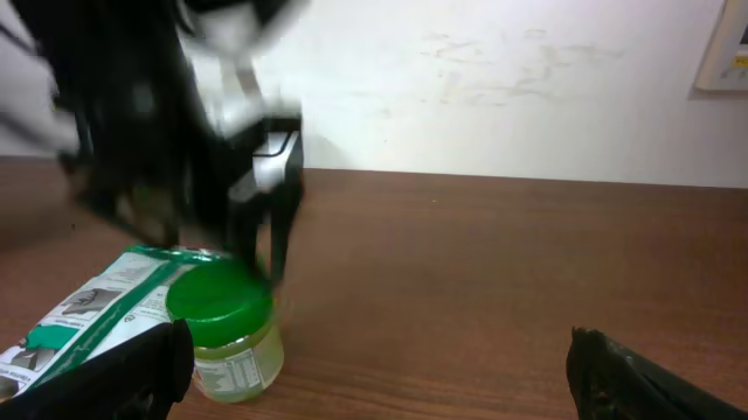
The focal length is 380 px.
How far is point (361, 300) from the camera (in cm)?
36.1
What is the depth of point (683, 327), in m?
0.321
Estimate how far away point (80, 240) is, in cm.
46.4
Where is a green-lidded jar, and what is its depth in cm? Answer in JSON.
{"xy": [219, 299], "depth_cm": 24.1}
